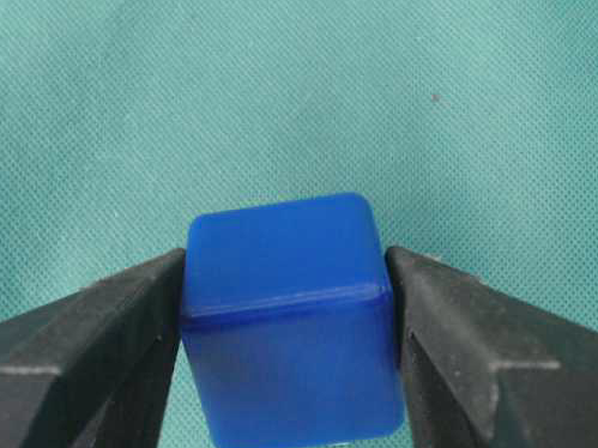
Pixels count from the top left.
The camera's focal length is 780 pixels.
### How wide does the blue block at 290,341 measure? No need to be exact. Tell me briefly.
Just about 38 mm.

